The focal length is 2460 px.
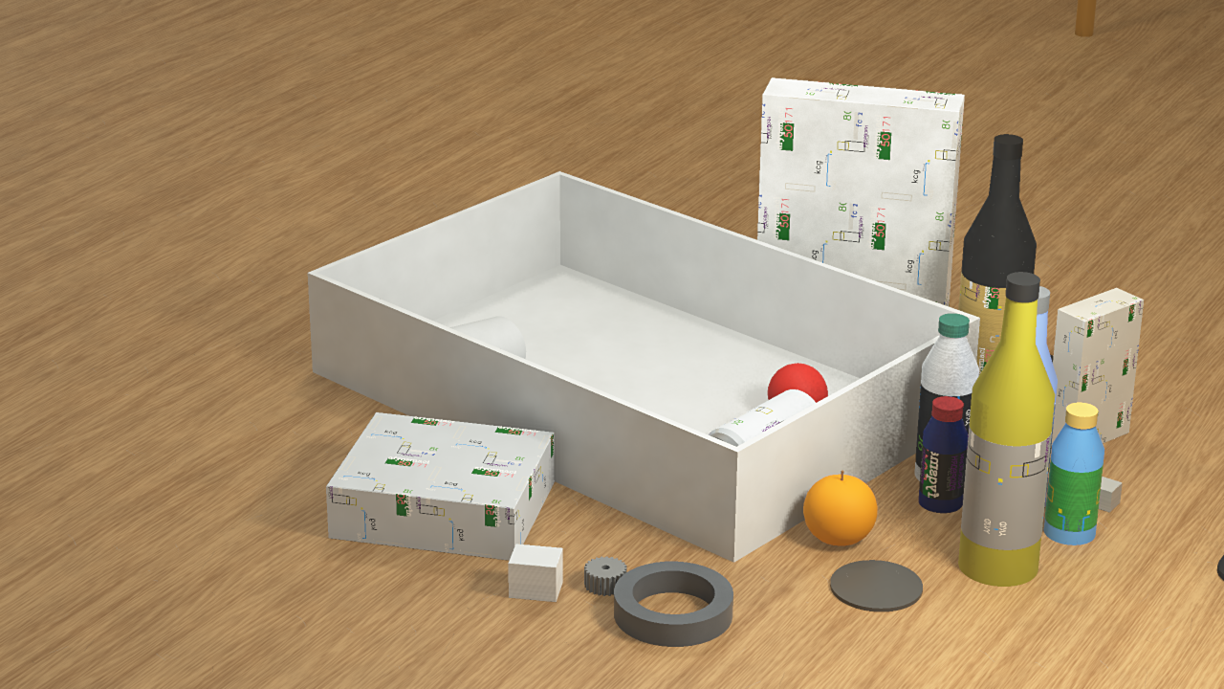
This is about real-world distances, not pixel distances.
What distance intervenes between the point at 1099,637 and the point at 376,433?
0.736m

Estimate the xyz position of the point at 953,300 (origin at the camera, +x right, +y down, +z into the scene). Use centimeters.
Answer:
(40.2, -5.2, 289.6)

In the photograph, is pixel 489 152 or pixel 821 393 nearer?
pixel 821 393

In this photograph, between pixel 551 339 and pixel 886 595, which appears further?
pixel 551 339

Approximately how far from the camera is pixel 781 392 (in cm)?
257.4

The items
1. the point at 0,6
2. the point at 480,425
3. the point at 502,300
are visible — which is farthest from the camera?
the point at 0,6

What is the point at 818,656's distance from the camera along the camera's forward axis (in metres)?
2.208

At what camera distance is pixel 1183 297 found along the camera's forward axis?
2.908 meters

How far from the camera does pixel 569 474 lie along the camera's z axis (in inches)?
97.45

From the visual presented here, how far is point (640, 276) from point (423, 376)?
0.396 metres

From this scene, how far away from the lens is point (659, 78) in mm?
3576

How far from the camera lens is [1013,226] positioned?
254.9cm

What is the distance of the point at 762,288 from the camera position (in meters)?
2.758

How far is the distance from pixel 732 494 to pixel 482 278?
0.644 meters

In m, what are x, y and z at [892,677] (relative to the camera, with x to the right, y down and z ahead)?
(0.249, 0.294, 2.180)

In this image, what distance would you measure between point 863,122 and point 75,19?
1595 mm

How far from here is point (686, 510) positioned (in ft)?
7.795
